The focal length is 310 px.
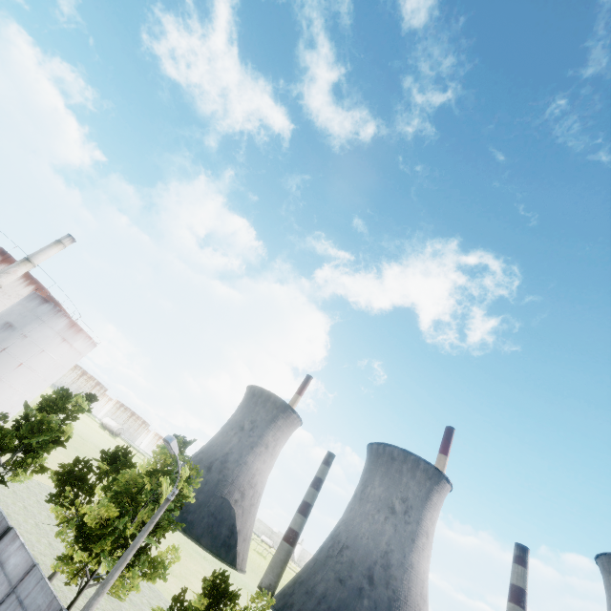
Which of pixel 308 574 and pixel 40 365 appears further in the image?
pixel 308 574

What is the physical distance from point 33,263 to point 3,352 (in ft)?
43.8

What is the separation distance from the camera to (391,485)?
78625 millimetres

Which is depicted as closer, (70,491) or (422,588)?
(70,491)

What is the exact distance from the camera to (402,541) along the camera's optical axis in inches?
2768

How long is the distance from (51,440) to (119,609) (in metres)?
15.1

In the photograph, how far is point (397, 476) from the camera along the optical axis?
261 feet

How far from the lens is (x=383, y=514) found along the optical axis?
7425 centimetres

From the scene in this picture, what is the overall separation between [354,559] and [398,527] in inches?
495

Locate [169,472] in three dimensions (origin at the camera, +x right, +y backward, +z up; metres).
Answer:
(-7.37, -16.55, -9.02)

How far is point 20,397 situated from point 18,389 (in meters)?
1.71

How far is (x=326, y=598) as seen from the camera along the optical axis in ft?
205

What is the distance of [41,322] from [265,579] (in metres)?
81.5

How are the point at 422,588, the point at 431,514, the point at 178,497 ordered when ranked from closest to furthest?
the point at 178,497 < the point at 422,588 < the point at 431,514

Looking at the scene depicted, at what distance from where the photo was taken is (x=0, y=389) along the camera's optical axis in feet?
141

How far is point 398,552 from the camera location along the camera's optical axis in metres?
68.8

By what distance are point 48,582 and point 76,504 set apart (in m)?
8.64

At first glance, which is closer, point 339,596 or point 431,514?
point 339,596

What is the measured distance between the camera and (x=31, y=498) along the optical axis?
3228cm

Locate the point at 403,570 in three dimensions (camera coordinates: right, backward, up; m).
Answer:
(21.36, -66.69, -57.83)

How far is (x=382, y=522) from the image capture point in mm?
72875

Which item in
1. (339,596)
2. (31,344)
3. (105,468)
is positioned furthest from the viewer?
(339,596)

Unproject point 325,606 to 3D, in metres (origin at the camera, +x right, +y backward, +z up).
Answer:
(3.92, -61.16, -60.30)
